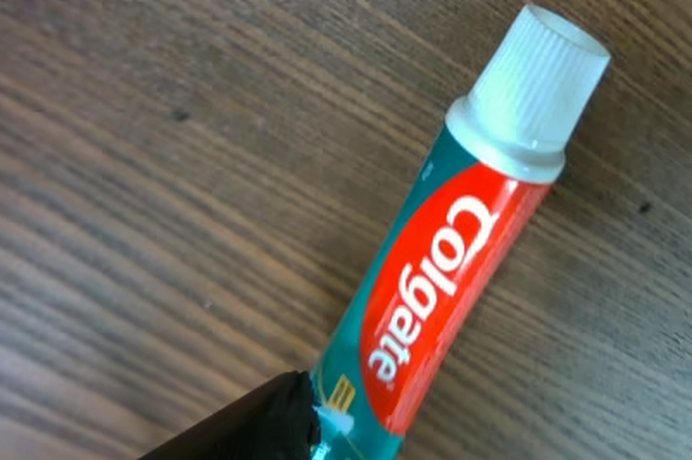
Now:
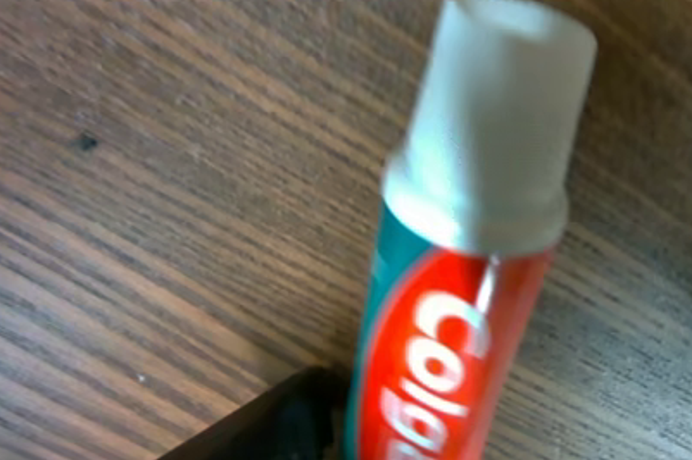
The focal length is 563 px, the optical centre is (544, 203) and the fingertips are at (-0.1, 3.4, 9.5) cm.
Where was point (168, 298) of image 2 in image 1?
[231, 237]
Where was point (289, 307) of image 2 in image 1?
[324, 243]
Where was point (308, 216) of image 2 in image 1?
[340, 170]
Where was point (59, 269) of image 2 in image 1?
[151, 215]
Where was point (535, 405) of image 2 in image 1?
[513, 321]
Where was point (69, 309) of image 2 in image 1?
[155, 247]
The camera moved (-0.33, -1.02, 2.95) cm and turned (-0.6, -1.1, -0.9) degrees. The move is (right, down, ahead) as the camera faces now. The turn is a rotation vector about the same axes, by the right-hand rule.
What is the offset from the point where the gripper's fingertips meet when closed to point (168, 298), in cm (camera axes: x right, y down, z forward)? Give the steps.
In image 1: (231, 237)
Lens distortion: small
Without the rotation = (231, 237) rotated by (0.6, 1.1, 0.9) degrees = (245, 226)
Shift in x = 245 − 168 = 77 px
Pixels from centre = 245 − 544 = -299 px
Depth = (focal length × move right − pixels from centre × move ahead) ÷ shift = (563 × (-0.33) − (-299) × 2.95) ÷ 77 = (-185.79 − (-882.05)) ÷ 77 = 696.26 ÷ 77 = 9.0 cm
Right of the camera = (x − centre x) × depth ÷ focal length = (168 − 544) × 9.0 ÷ 563 = -6.0 cm
Down from the camera = (y − centre y) × depth ÷ focal length = (298 − 203) × 9.0 ÷ 563 = 1.5 cm
From the fingertips = (right, down, depth) − fingertips = (-6.0, 1.5, 9.0) − (-0.1, 3.4, 9.5) = (-5.9, -1.9, -0.5) cm
Would closing now pinch that exact spot? no
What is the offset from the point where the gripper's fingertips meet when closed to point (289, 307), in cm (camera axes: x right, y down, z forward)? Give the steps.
In image 1: (324, 243)
Lens distortion: small
Without the rotation = (324, 243) rotated by (0.6, 1.1, 0.9) degrees = (336, 233)
Shift in y = 233 − 307 = -74 px
Pixels from centre = 233 − 203 = 30 px
Depth = (focal length × move down − pixels from centre × move ahead) ÷ shift = (563 × (-1.02) − 30 × 2.95) ÷ (-74) = (-574.26 − 88.5) ÷ (-74) = -662.76 ÷ (-74) = 9.0 cm
Right of the camera = (x − centre x) × depth ÷ focal length = (289 − 544) × 9.0 ÷ 563 = -4.1 cm
Down from the camera = (y − centre y) × depth ÷ focal length = (307 − 203) × 9.0 ÷ 563 = 1.7 cm
From the fingertips = (right, down, depth) − fingertips = (-4.1, 1.7, 9.0) − (-0.1, 3.4, 9.5) = (-4.0, -1.7, -0.5) cm
Would closing now pinch that exact spot? maybe
